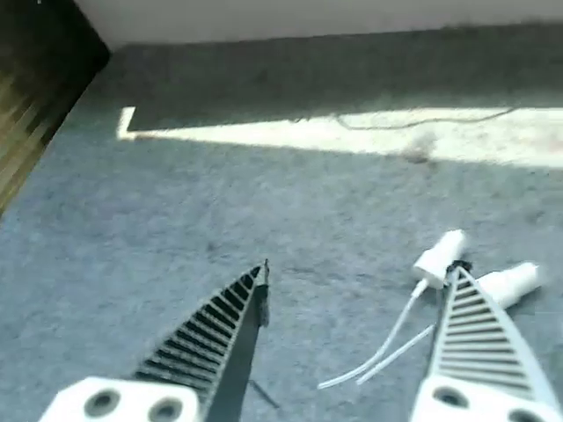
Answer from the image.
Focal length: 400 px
What is the distance between the camera and the spray tops located at (441, 258)?
[a] 184 millimeters
[b] 264 millimeters
-> b
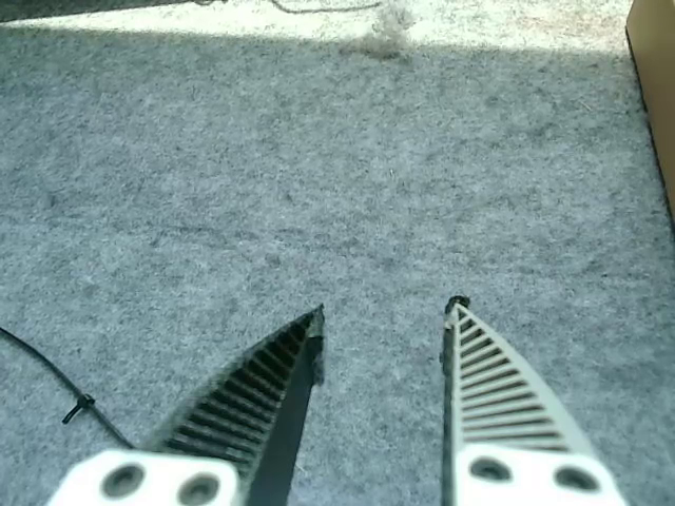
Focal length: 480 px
What is the distance between the camera and the box located at (656, 95)?
[a] 207 millimeters
[b] 387 millimeters
-> a
